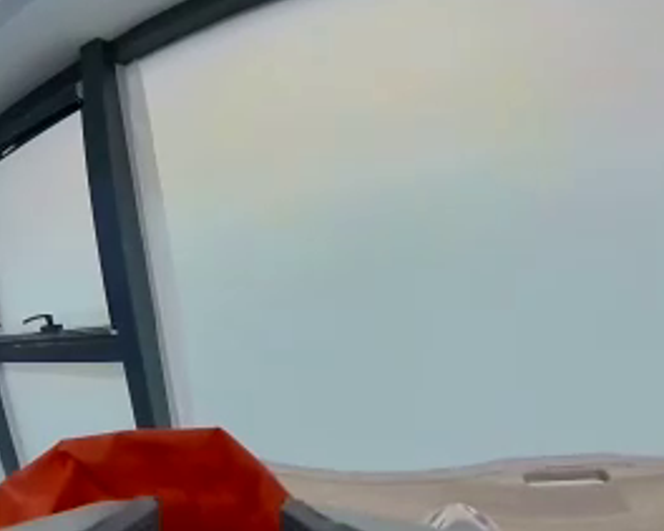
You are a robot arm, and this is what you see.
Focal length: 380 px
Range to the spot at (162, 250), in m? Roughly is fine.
approx. 0.99 m
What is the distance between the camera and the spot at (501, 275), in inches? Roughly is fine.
approx. 32 in
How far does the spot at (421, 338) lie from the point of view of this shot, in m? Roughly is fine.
approx. 0.86 m
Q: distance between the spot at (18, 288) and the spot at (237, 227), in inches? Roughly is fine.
approx. 37 in
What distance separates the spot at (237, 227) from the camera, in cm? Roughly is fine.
approx. 94 cm
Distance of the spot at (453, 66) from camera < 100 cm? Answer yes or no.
yes
